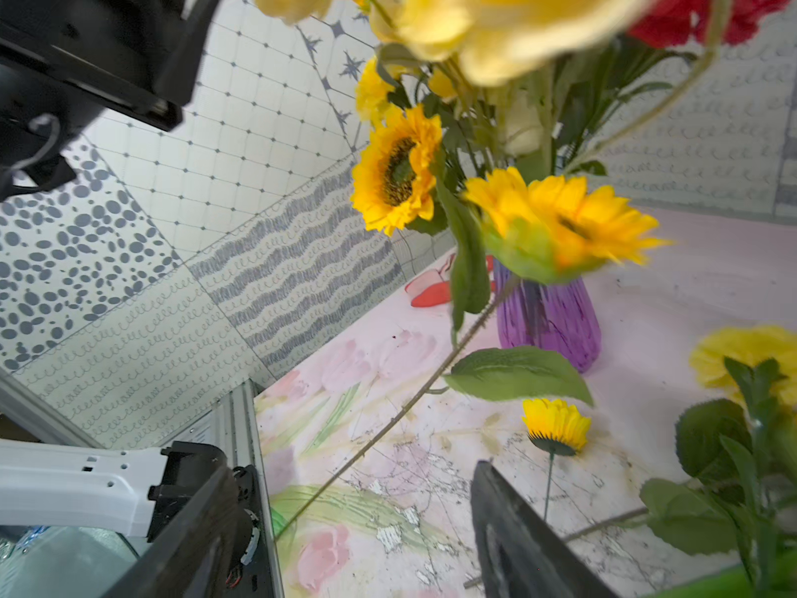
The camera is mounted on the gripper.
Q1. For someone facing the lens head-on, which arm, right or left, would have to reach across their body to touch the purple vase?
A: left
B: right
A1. B

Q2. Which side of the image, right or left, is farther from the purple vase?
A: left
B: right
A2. A

